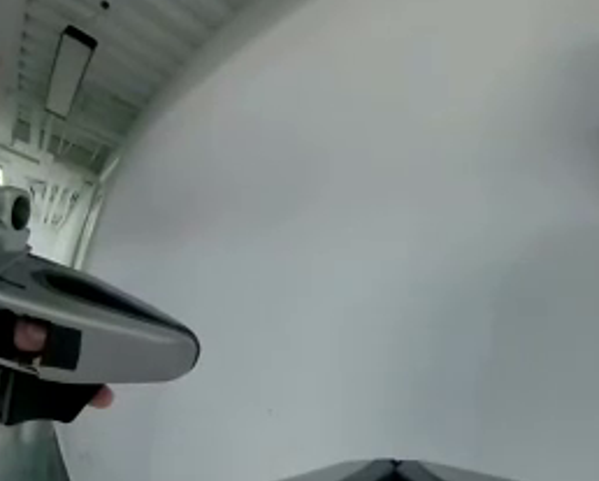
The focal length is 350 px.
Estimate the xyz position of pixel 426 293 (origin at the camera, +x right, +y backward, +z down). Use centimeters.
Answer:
(13.8, -36.8, 5.8)

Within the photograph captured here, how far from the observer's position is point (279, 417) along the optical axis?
0.485 metres

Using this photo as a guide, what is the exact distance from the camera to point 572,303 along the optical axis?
24.4 cm

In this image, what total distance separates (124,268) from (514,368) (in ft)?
5.045

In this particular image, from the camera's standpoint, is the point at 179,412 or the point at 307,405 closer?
the point at 307,405

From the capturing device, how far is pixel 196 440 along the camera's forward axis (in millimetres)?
648

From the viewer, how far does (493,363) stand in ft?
0.926

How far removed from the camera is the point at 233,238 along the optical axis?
0.767 metres

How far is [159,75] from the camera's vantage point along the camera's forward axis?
2494mm

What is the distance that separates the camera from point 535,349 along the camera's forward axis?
0.841 ft

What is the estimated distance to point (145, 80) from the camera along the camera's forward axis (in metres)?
2.589

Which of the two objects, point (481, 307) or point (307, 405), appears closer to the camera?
point (481, 307)

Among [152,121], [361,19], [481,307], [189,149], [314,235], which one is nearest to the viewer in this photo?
[481,307]

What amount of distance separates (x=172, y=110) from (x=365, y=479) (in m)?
2.028

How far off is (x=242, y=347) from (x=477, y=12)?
67.7 centimetres

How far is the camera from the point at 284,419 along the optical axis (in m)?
0.475

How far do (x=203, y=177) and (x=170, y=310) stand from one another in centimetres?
38.1

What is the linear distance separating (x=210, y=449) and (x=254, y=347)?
0.748 ft

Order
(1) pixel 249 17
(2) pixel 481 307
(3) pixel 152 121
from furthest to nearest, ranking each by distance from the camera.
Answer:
(3) pixel 152 121
(1) pixel 249 17
(2) pixel 481 307

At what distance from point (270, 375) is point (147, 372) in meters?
0.392

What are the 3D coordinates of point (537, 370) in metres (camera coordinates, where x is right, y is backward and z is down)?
(0.207, -0.248, 0.114)

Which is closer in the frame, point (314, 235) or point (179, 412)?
point (314, 235)

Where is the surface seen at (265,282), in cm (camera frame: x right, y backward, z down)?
(-5.9, -61.7, 7.1)
